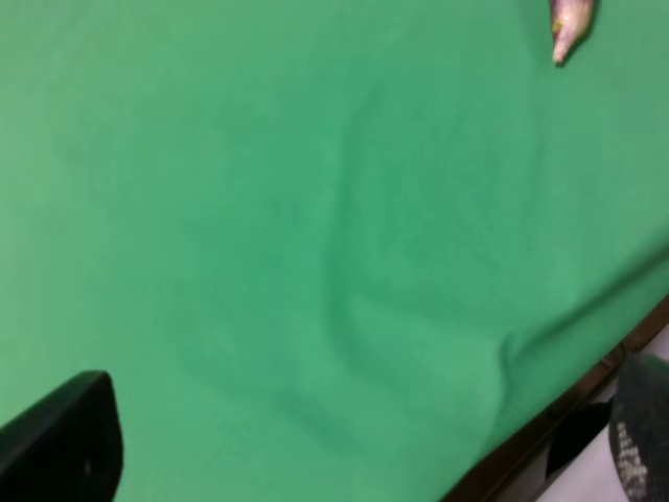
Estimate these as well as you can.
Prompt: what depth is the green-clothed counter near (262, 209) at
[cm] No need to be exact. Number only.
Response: 41

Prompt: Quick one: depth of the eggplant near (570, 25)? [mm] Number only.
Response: 421

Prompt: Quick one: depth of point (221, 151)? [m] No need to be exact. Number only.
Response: 0.43

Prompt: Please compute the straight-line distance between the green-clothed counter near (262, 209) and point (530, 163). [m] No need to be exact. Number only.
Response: 0.18

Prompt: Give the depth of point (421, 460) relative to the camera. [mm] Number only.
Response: 343

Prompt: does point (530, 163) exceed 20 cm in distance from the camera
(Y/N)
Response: Y

